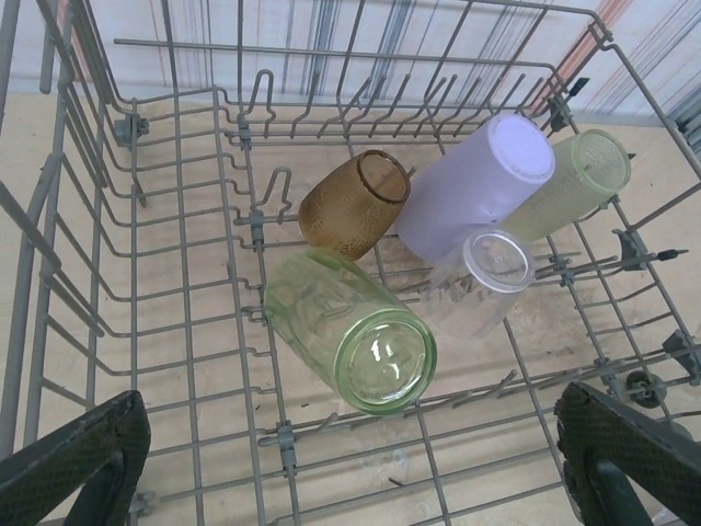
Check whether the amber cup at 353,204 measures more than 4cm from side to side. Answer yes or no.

yes

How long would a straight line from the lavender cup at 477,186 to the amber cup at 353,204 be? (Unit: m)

approx 0.093m

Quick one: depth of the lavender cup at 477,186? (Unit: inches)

Estimated at 12.5in.

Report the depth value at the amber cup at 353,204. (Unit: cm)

Around 32.4cm.

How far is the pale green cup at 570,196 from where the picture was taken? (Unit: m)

That's 0.357m.

